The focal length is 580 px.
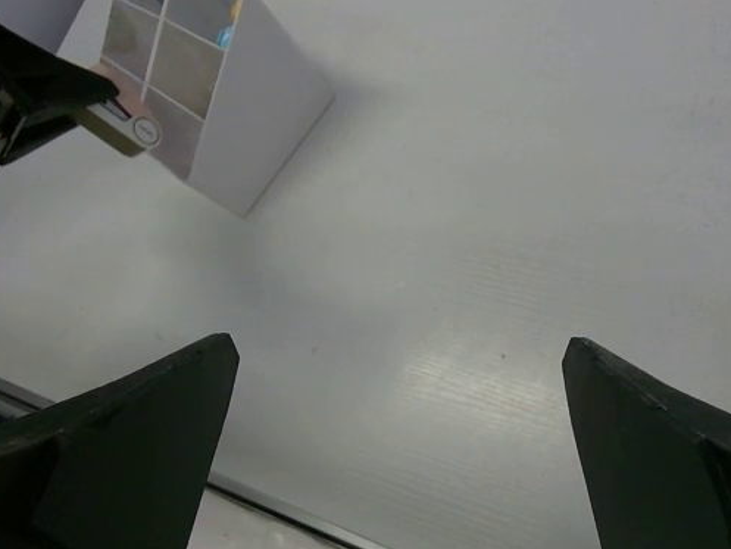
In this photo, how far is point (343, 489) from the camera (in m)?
0.39

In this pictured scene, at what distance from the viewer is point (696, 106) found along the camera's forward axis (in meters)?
0.37

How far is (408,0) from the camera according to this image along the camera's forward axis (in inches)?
20.76

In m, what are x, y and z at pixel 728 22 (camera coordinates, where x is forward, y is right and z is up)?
(0.375, 0.251, 0.175)

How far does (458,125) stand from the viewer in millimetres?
452

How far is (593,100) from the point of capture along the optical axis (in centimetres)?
40.3

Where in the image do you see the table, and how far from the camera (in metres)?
(525,224), 0.395 metres

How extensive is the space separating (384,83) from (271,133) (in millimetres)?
108

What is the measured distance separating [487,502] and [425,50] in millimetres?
366

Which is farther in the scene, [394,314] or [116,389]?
[394,314]

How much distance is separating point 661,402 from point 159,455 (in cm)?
9.1

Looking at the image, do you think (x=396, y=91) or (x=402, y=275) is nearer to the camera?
(x=402, y=275)

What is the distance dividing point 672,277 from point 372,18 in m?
0.36

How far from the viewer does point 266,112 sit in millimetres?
479

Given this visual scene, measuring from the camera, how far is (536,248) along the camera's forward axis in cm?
38.5

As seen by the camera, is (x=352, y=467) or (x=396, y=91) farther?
(x=396, y=91)

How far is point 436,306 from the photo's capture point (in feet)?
1.33

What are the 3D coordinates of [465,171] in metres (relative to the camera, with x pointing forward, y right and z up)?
(0.434, 0.076, 0.078)
